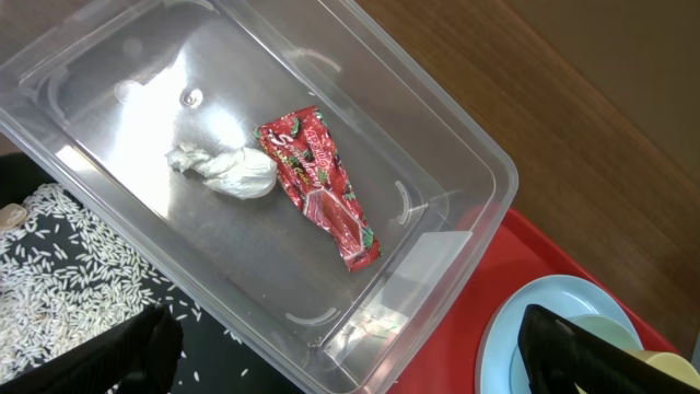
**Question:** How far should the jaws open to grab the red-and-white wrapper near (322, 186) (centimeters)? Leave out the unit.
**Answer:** 4.6

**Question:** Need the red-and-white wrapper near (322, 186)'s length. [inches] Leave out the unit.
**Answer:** 5.3

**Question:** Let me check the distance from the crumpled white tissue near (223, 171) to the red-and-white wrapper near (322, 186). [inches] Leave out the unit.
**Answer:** 3.0

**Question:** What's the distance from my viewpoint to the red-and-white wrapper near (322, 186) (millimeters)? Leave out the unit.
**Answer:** 283

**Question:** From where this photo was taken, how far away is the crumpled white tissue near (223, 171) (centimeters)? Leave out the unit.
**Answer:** 24.7

